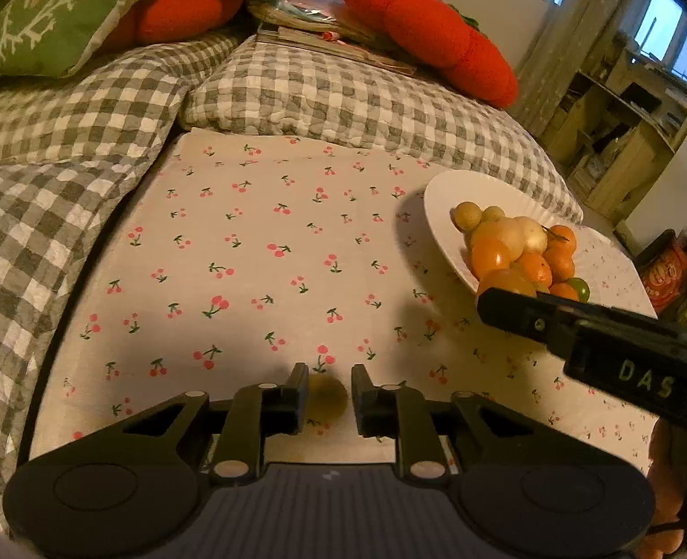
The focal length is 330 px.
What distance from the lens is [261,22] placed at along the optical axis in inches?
16.18

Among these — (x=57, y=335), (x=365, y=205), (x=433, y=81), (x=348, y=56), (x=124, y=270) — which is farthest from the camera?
(x=433, y=81)

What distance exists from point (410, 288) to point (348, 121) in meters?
0.203

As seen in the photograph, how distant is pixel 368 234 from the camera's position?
277mm

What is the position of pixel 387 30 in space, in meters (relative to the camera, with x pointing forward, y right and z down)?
(0.388, 0.069, -0.367)

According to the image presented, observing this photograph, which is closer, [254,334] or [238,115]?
[254,334]

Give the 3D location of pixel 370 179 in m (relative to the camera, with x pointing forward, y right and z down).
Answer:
(0.321, 0.027, -0.100)

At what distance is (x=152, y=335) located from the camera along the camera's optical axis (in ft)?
0.575

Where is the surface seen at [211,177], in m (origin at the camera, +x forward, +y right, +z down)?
(0.269, -0.116, -0.092)

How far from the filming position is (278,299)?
8.50 inches

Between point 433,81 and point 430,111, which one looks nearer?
point 430,111

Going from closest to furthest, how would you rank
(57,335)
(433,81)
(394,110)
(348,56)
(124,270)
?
1. (57,335)
2. (124,270)
3. (394,110)
4. (348,56)
5. (433,81)

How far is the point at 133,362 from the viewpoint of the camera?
0.162 metres

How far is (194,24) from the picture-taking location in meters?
0.332

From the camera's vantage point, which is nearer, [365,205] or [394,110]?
[365,205]

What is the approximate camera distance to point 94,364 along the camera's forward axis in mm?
152

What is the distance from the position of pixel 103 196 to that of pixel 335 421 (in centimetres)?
21.1

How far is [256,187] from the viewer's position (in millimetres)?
274

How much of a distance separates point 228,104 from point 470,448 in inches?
13.60

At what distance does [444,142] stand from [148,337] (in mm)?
370

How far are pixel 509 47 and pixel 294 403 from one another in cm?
254.2

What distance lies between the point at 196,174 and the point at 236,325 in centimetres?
15.6

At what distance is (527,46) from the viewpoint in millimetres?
1616
